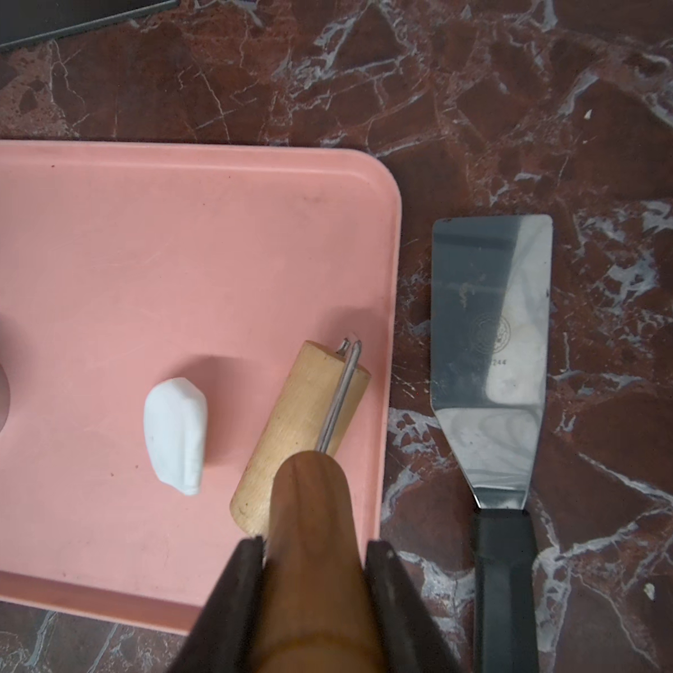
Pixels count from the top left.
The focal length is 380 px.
1. Suppose a caption reads 'the small white dough at (x=176, y=408) appears on the right side of the metal spatula at (x=490, y=253)'. Is the caption in error? Return JSON.
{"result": "yes"}
2. With pixel x growing to the right, is the x of the metal spatula at (x=490, y=253) minus the x of the small white dough at (x=176, y=408) positive or negative? Return JSON.
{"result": "positive"}
